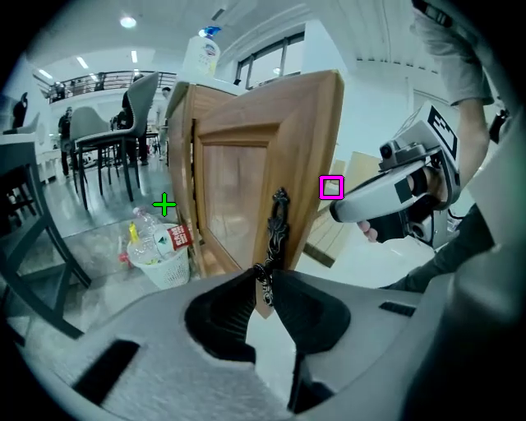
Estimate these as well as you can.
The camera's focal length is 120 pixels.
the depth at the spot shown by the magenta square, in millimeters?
About 2302 mm
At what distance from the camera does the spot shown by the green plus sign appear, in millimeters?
About 651 mm
